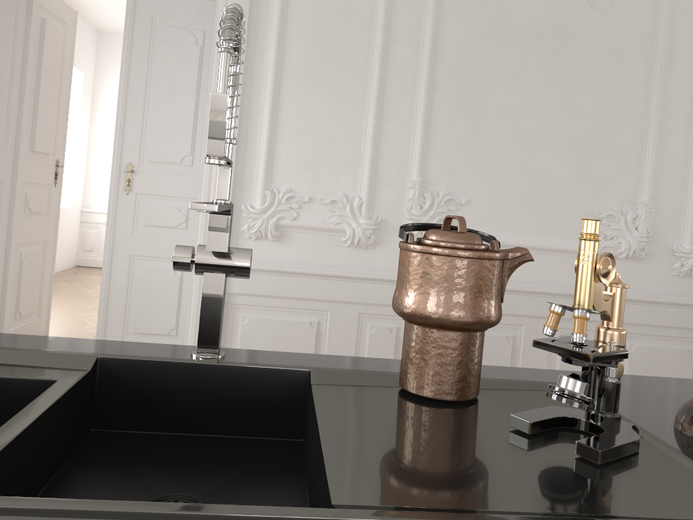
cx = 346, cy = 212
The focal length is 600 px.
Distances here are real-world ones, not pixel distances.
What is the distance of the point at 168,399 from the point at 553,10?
3350mm

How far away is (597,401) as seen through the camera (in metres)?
0.82

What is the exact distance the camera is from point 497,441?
2.52ft

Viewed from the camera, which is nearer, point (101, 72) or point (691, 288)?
point (691, 288)

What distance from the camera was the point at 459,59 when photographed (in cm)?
349

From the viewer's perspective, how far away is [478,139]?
352 centimetres

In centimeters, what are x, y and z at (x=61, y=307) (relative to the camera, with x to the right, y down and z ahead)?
(-263, 87, 551)

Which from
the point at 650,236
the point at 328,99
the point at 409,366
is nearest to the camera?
the point at 409,366

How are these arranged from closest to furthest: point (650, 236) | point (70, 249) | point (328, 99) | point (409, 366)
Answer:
point (409, 366), point (328, 99), point (650, 236), point (70, 249)

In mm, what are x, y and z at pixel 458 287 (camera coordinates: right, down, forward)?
(165, 111, 881)

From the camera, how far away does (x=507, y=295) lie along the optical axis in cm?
353

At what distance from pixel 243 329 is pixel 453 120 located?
67.0 inches

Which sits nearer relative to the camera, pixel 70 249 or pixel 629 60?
pixel 629 60

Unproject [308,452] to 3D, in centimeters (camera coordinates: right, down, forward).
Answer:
(-6, 35, 88)

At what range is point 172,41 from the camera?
385cm

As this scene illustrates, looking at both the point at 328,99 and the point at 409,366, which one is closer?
the point at 409,366

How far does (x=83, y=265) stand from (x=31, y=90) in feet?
16.2

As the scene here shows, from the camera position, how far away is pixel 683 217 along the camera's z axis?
3.67 meters

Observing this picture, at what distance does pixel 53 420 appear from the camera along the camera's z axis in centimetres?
77

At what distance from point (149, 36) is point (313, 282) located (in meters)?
1.92

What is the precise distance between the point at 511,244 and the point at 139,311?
7.77ft

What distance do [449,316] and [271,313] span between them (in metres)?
2.62

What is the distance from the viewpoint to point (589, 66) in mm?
3583
